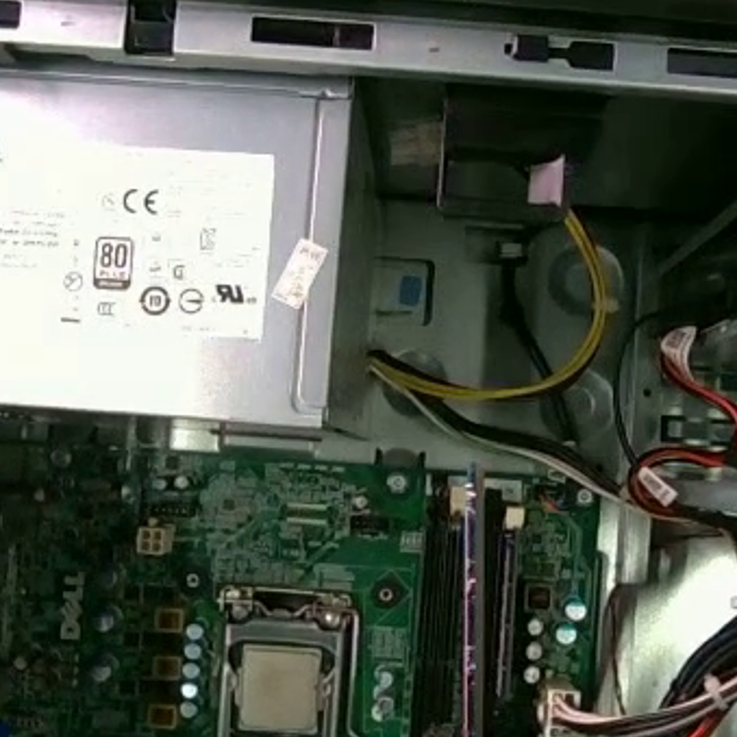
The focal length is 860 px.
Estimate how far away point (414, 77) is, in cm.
19.0
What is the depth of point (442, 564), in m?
0.33
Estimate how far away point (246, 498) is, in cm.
33.5
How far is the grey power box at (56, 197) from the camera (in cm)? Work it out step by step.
Physical size ≈ 7.8 cm
Opposite edges: (40, 408), (66, 69)
Apparent size = √((66 - 40)² + (408 - 69)²) = 340 px
Distance from the camera = focal length × physical size / apparent size = 860 × 7.8 / 340 = 19.7 cm
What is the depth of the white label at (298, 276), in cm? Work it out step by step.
Physical size ≈ 1.5 cm
Opposite edges: (285, 303), (315, 243)
Apparent size = √((315 - 285)² + (303 - 243)²) = 67 px
Distance from the camera = focal length × physical size / apparent size = 860 × 1.5 / 67 = 19.3 cm
